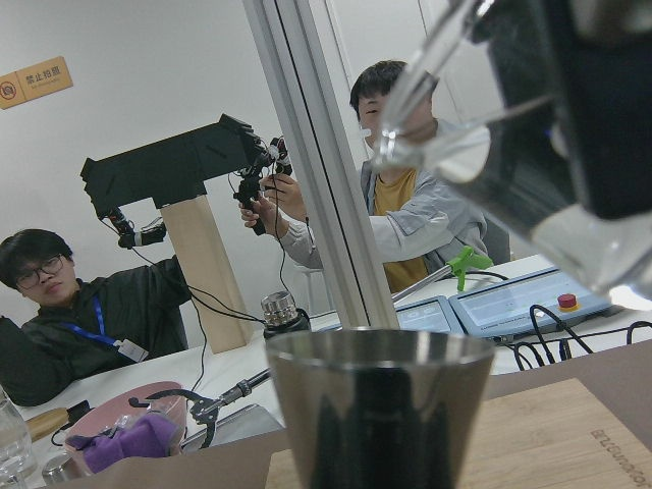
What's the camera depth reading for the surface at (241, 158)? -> 1.106 metres
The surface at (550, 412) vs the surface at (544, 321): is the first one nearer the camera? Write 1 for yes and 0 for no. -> 1
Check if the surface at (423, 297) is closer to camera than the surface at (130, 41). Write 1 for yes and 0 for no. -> 1
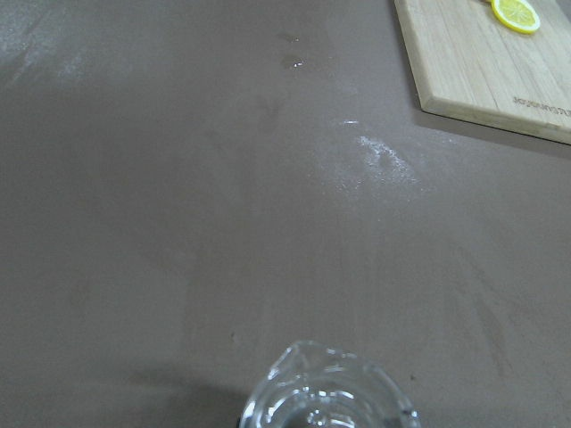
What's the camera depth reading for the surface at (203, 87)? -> 0.303 metres
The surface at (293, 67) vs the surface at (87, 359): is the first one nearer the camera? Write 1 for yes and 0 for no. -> 0
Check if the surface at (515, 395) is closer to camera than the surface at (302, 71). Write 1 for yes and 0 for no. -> 1
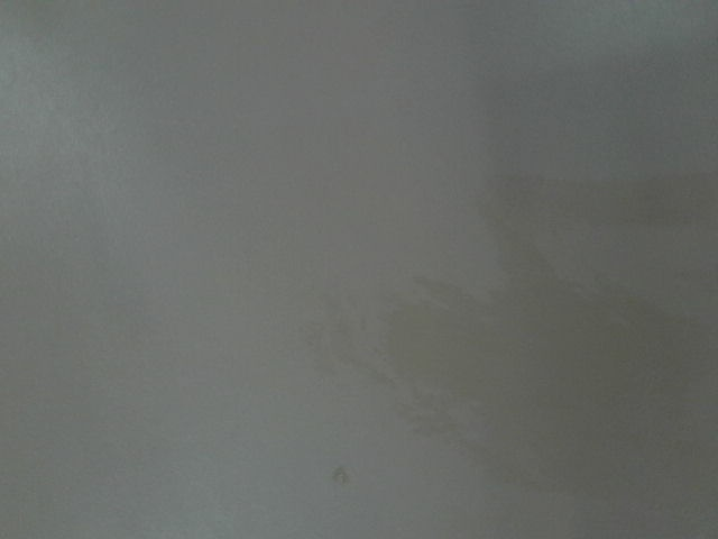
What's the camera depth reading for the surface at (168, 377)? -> 0.361 metres
